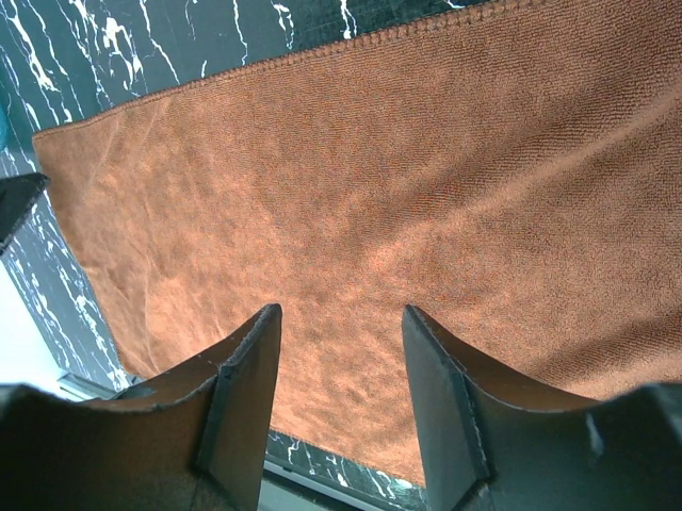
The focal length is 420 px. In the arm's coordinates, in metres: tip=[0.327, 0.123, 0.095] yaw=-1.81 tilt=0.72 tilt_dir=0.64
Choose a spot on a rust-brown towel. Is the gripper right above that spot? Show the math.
Rust-brown towel: pixel (472, 164)
Where the gripper would land: (433, 240)
Error right in the image: about 0.015 m
Error up in the image: about 0.041 m
Image right, in the arm's axes = (cos(yaw), sin(yaw)) = (cos(-1.81), sin(-1.81)) = (-0.237, -0.972)
Image up, in the arm's axes = (-sin(yaw), cos(yaw)) = (0.972, -0.237)
Move = error right * image right + error up * image up = 0.015 * (-0.237, -0.972) + 0.041 * (0.972, -0.237) = (0.036, -0.024) m
Target = tip + move = (0.327, 0.123) + (0.036, -0.024) = (0.363, 0.099) m
Distance to move = sqrt(0.036^2 + (-0.024)^2) = 0.043 m
Lined up (within 0.02 m)? 0.043 >= 0.02, so no
